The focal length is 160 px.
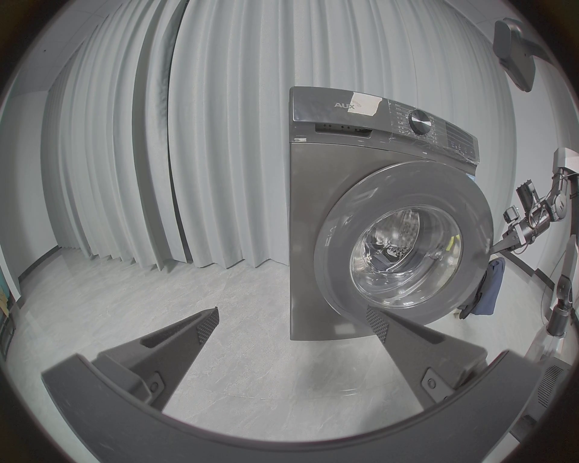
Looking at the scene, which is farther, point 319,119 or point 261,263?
point 261,263

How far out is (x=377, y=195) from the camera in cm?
30.7

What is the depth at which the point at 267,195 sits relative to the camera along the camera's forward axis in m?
0.91

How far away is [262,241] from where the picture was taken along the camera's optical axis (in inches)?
40.71

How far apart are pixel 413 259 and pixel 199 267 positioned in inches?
48.35

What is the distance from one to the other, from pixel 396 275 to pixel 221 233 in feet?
3.06

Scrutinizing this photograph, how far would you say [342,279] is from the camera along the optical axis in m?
0.41

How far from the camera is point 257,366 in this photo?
1.568 ft

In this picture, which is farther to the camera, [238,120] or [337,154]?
[238,120]

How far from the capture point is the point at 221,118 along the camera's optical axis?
71.4 cm

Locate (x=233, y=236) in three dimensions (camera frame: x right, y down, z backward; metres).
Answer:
(-0.367, 0.038, -1.011)

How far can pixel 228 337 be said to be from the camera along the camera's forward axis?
0.59 metres

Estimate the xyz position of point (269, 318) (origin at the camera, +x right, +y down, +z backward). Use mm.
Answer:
(-93, 422, -699)

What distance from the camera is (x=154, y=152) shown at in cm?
69.1

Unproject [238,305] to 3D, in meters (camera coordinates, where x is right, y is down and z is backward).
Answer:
(-0.264, 0.394, -0.765)

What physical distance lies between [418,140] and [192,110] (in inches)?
41.14

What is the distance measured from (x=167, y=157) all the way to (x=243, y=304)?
0.94m

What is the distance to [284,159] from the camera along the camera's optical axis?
779mm

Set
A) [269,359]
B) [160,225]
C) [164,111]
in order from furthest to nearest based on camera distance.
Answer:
[160,225]
[164,111]
[269,359]

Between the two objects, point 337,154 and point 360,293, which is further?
point 360,293

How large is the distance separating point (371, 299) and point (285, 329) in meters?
0.41

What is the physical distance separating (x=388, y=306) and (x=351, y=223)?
0.34 metres

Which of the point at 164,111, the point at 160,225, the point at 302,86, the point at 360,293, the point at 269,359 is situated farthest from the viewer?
the point at 160,225
